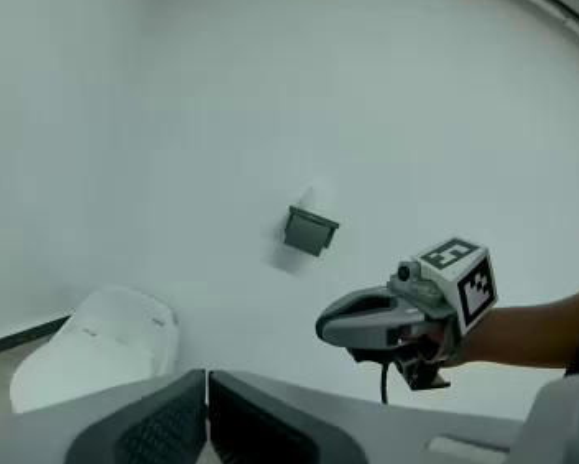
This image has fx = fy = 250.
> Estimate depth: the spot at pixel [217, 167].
101.2 cm.
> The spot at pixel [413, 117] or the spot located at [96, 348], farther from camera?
The spot at pixel [413, 117].
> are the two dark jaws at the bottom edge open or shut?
the two dark jaws are shut.
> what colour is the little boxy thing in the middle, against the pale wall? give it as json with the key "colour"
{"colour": "dark grey"}
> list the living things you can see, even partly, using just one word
person
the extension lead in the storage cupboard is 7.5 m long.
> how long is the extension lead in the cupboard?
the extension lead is 7.5 m long.
